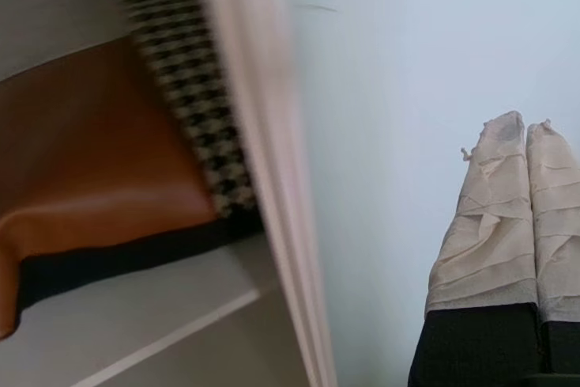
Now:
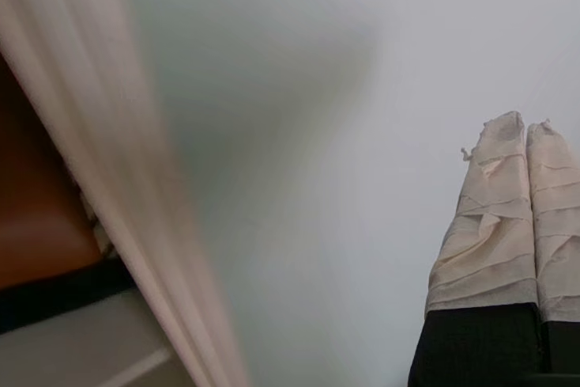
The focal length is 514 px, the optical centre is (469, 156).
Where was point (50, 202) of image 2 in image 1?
[184, 175]
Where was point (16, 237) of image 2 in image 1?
[163, 198]
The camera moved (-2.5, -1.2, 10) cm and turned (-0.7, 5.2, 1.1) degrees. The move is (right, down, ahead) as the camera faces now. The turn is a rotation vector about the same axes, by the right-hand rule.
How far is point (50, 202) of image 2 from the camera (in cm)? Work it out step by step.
In image 1: (184, 175)
Lens distortion: small
Corrected for the turn = (184, 175) rotated by (0.7, -5.2, -1.1) degrees = (120, 176)
Disparity in x = 120 - 50 = 70 px
Pixels from centre = 120 - 469 = -349 px
Depth = (focal length × move right - pixels from centre × move ahead) / disparity = (514 × (-2.5) - (-349) × 10) / 70 = (-1285 - (-3490)) / 70 = 2205 / 70 = 31.5 cm
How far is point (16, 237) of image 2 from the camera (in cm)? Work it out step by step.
In image 1: (163, 198)
Lens distortion: small
Corrected for the turn = (163, 198) rotated by (0.7, -5.2, -1.1) degrees = (97, 201)
Disparity in x = 97 - 16 = 81 px
Pixels from centre = 97 - 469 = -372 px
Depth = (focal length × move right - pixels from centre × move ahead) / disparity = (514 × (-2.5) - (-372) × 10) / 81 = (-1285 - (-3720)) / 81 = 2435 / 81 = 30.1 cm
